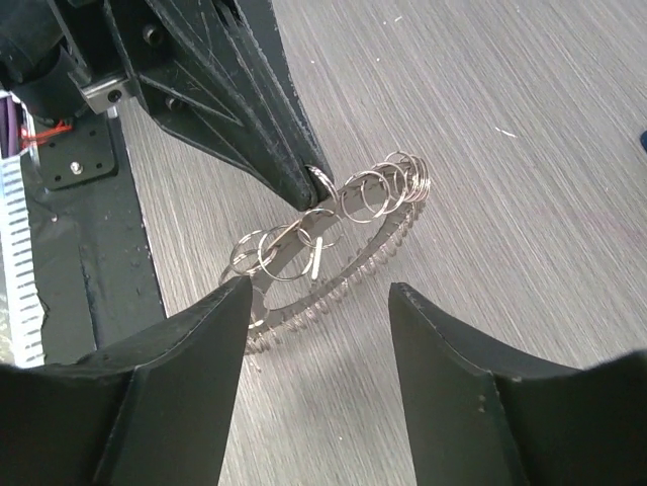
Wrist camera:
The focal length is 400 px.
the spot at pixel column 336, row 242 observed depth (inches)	14.2
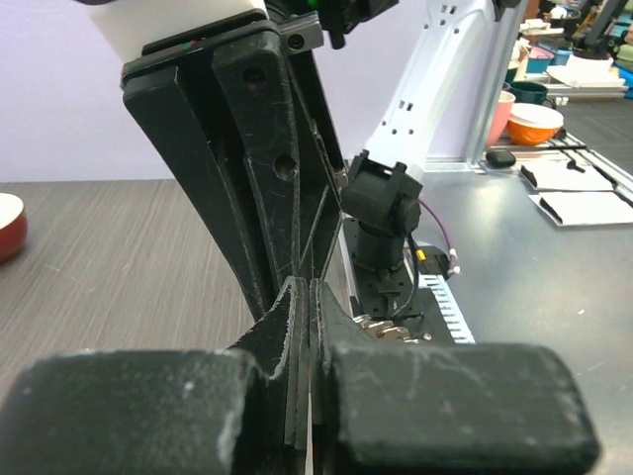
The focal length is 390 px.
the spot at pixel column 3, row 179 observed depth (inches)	28.4
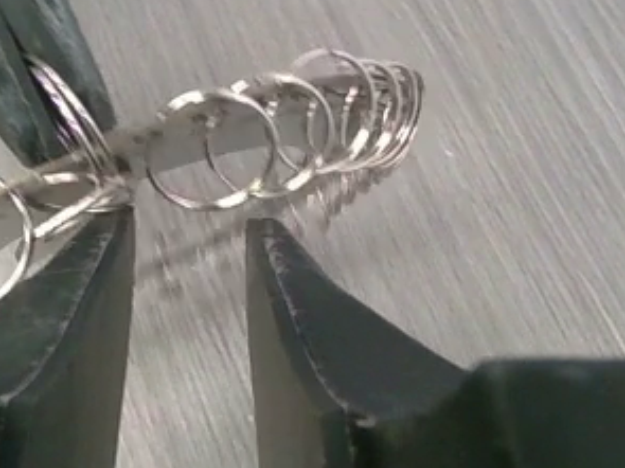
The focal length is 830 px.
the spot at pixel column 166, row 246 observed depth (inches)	14.1
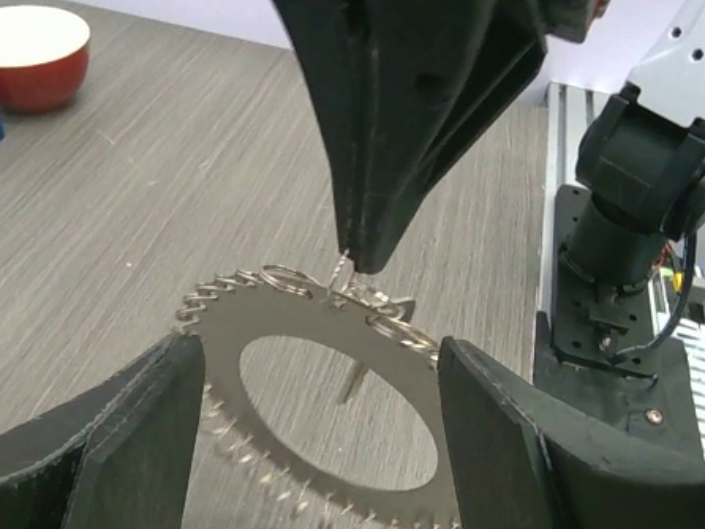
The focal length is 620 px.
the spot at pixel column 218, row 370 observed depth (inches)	9.7
